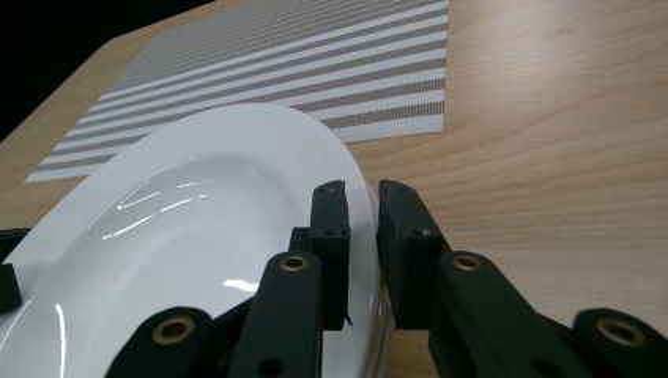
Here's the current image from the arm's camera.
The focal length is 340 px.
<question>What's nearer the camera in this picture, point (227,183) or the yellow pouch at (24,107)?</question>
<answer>Yellow pouch not visible</answer>
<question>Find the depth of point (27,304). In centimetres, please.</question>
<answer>16.8 centimeters</answer>
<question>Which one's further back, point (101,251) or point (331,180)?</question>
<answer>Point (101,251)</answer>
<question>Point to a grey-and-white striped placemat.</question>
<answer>(301,65)</answer>
